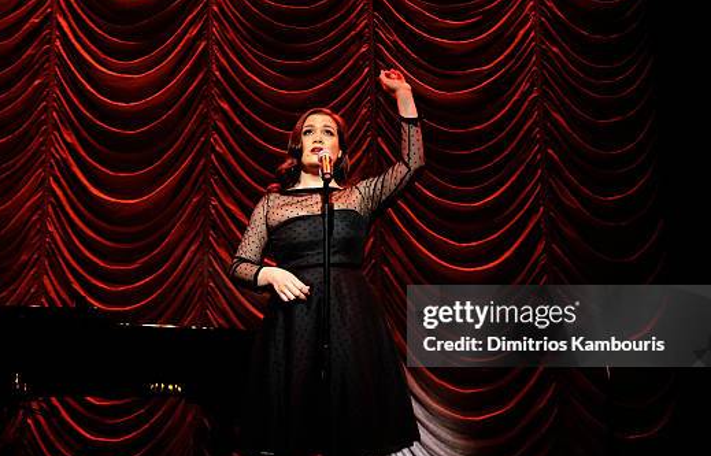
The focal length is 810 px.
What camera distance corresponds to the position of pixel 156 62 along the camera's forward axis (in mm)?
4475

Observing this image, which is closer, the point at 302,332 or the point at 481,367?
the point at 302,332

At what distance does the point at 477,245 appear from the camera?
4.25m

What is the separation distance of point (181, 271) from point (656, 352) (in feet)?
8.27

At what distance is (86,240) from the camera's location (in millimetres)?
4275

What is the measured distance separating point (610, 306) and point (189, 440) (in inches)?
89.6

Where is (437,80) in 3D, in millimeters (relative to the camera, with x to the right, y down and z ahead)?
(450, -810, 4434)

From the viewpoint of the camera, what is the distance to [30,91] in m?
4.45

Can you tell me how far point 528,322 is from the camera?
13.8ft

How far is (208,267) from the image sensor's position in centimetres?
420

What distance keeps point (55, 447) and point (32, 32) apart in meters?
2.31

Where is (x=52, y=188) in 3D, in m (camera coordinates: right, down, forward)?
(-1.64, -0.22, 4.32)

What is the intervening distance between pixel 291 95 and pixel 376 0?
745 millimetres

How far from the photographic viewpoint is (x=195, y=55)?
14.6 ft

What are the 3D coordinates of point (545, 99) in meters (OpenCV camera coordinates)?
(1.05, -0.71, 4.47)

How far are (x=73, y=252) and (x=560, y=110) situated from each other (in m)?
2.76

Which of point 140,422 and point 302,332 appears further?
point 140,422

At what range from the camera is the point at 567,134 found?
4433 mm

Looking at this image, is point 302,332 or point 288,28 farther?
point 288,28

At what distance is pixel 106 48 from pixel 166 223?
3.62 ft

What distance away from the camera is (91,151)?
439 cm
